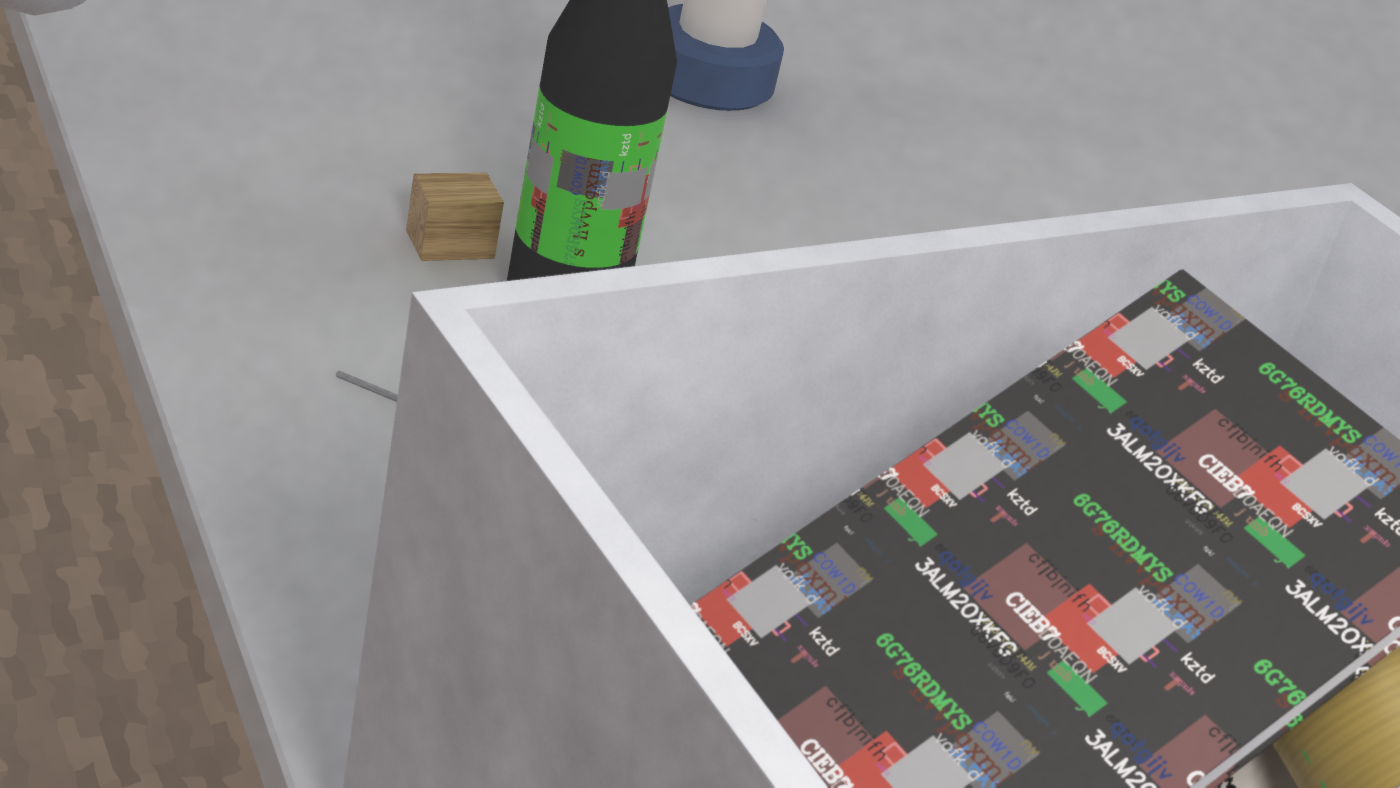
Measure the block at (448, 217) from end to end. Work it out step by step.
Actual span ≈ 4.6 cm
Endpoints: (408, 217), (501, 217)
Span in pixels = 501 - 408 = 93 px
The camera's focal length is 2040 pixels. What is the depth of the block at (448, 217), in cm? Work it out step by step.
Distance from the camera = focal length · actual span / span in pixels = 2040 · 4.6 / 93 = 100.9 cm
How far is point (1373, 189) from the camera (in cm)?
131.4
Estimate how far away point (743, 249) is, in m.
1.085
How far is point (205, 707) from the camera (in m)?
1.591
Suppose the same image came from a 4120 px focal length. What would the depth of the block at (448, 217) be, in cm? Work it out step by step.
Distance from the camera = focal length · actual span / span in pixels = 4120 · 4.6 / 93 = 203.8 cm
